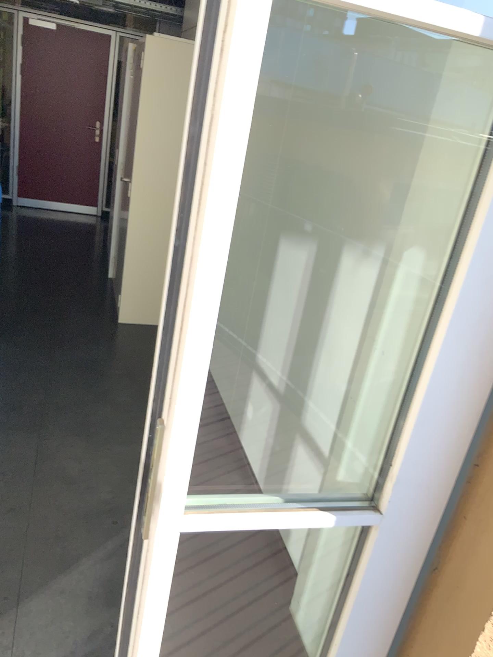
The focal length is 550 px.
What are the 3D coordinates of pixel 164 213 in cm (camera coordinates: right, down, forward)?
(-56, -76, 367)

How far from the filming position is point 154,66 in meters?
3.63

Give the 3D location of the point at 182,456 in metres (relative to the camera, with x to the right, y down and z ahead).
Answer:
(-0.10, 0.20, 0.84)

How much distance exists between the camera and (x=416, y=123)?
1453mm

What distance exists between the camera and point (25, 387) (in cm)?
295

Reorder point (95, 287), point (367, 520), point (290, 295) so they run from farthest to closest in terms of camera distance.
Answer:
point (95, 287) → point (290, 295) → point (367, 520)

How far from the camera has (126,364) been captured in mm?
3424

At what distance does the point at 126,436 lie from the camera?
271 centimetres

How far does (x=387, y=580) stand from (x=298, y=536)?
23.5 inches

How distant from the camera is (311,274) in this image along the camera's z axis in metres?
2.06

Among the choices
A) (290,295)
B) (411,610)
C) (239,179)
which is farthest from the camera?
(290,295)

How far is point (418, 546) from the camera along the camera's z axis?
1.08 meters

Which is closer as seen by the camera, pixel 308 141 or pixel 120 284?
pixel 308 141

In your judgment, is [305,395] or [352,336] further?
[305,395]

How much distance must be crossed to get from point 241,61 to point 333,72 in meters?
1.54

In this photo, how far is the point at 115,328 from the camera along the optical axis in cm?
393

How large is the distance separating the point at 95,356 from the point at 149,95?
71.6 inches

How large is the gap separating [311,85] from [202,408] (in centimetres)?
151

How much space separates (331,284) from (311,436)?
54cm

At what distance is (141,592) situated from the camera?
38.3 inches

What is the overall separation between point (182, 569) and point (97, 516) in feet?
1.79

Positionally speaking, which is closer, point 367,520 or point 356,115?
point 367,520

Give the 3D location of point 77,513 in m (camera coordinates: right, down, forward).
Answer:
(-0.67, 0.74, 2.18)
